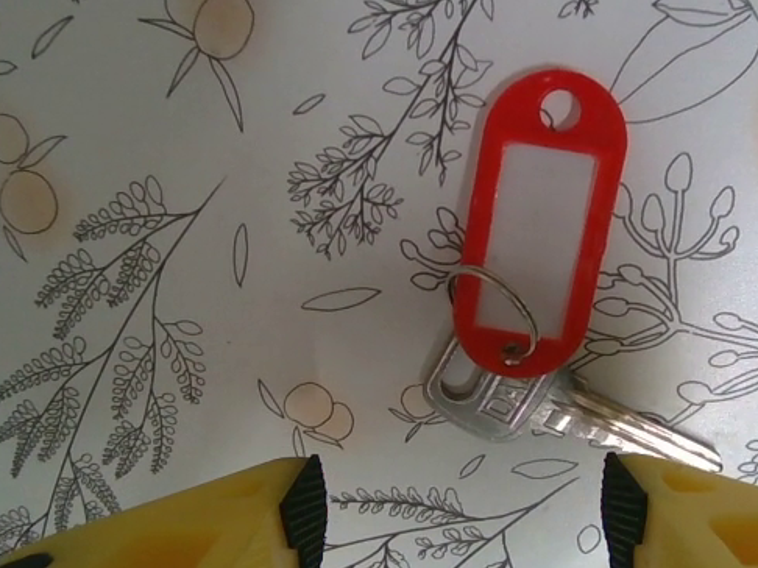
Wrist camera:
**how far in front of the tool tip is the red-headed key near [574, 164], along the approach
Give it in mm. A rough figure will do.**
22

**sideways and vertical correction to aim the gripper at the red-headed key? Give it in mm. A rough figure will do. Count right and up as positive.**
+17, +44

